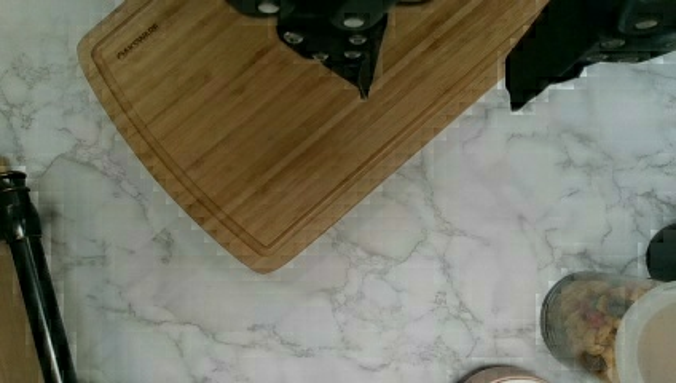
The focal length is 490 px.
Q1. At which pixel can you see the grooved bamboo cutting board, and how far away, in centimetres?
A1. (263, 150), 46.3 cm

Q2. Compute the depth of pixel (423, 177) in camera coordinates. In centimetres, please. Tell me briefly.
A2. Roughly 47.2 cm.

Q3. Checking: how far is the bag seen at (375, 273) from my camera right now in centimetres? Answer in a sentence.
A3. I can't find the bag in this picture.

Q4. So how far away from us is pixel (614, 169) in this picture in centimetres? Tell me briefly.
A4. 47.1 cm from the camera.

